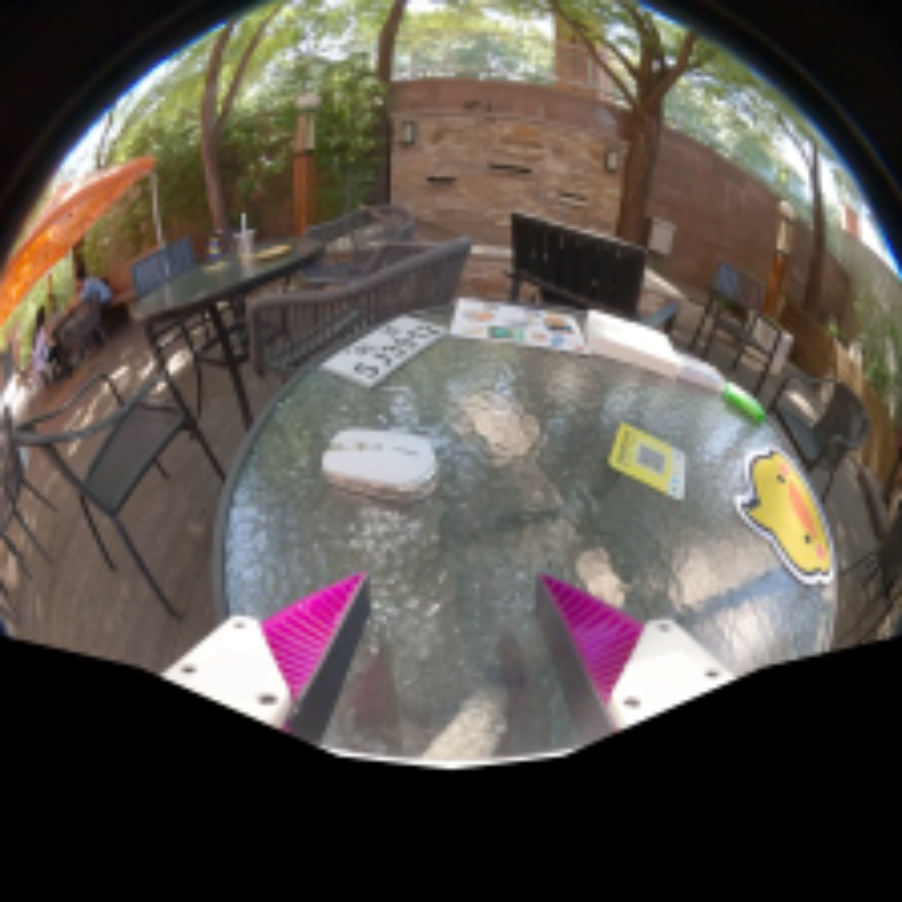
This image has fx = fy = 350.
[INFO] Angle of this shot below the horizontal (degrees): 44 degrees
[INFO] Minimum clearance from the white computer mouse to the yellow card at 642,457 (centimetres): 17 centimeters
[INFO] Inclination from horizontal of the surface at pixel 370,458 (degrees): 8 degrees
